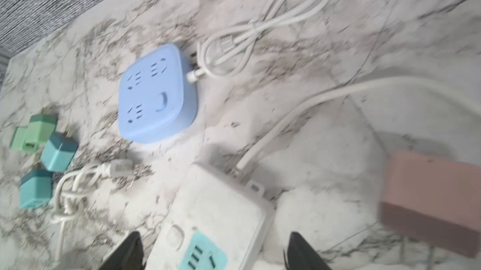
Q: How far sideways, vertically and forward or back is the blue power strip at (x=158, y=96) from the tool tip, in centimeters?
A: left: 6.7 centimeters, up: 0.3 centimeters, forward: 16.6 centimeters
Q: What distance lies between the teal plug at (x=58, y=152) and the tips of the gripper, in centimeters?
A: ~33.4 centimeters
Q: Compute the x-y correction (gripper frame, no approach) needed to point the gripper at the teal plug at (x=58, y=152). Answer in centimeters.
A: left: 23.9 centimeters, down: 9.9 centimeters
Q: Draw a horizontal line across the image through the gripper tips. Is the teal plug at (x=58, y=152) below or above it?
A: above
